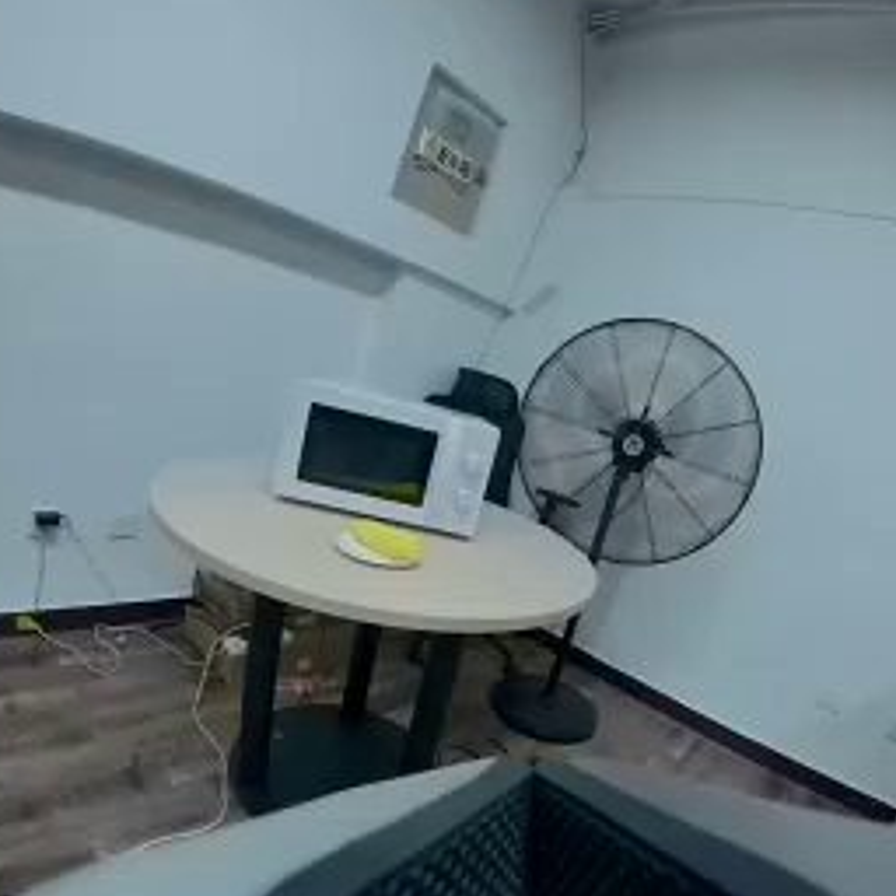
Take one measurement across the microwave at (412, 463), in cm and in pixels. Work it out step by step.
Physical size ≈ 42.2 cm
Opposite edges: (285, 436), (483, 479)
Size in pixels = √((483 − 285)² + (479 − 436)²) = 203 px
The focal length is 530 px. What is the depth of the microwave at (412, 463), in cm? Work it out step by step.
Distance = focal length × physical size / size in pixels = 530 × 42.2 / 203 = 110.2 cm
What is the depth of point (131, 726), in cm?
119.4
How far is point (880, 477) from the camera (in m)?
1.638
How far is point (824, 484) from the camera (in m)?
1.749
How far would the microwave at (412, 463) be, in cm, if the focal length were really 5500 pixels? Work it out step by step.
Distance = focal length × physical size / size in pixels = 5500 × 42.2 / 203 = 1143.3 cm
